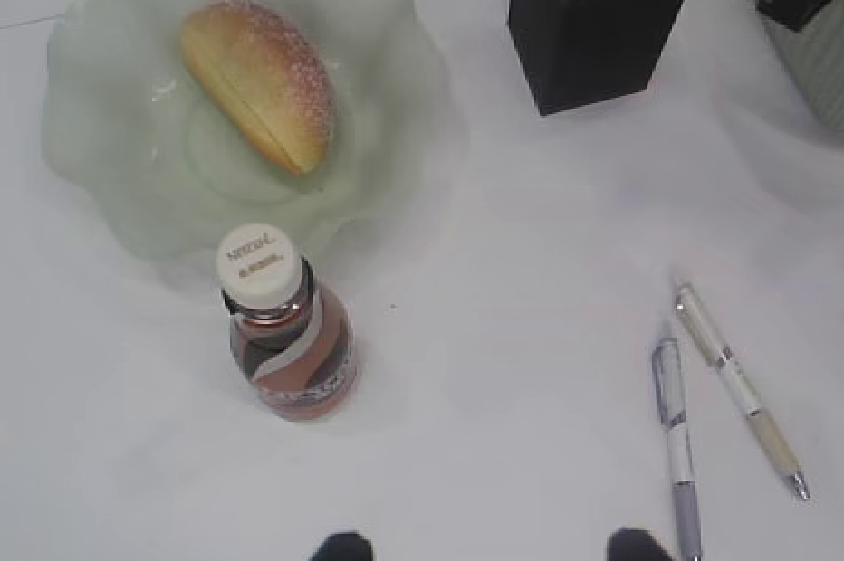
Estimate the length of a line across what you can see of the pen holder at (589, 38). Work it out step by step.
Physical size ≈ 9.7 cm
Edge pixels: (513, 36), (667, 36)
Size in the image = 667 − 513 = 154 px
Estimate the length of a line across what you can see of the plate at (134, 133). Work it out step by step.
Physical size ≈ 23.1 cm
Edge pixels: (46, 107), (453, 107)
Size in the image = 453 − 46 = 407 px
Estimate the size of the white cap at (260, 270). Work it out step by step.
Physical size ≈ 3.3 cm
Edge pixels: (234, 232), (283, 303)
Size in the image = √((283 − 234)² + (303 − 232)²) = 86 px
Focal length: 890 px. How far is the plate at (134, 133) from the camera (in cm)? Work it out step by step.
Depth = focal length × physical size / size in the image = 890 × 23.1 / 407 = 50.5 cm
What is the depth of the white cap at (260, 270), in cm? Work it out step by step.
Depth = focal length × physical size / size in the image = 890 × 3.3 / 86 = 34.2 cm
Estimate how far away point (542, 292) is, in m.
0.524
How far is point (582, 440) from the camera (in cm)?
50.0
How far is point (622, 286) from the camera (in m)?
0.528
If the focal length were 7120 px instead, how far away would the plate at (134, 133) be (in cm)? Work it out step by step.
Depth = focal length × physical size / size in the image = 7120 × 23.1 / 407 = 404.1 cm
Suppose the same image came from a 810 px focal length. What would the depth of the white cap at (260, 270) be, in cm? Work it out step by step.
Depth = focal length × physical size / size in the image = 810 × 3.3 / 86 = 31.1 cm
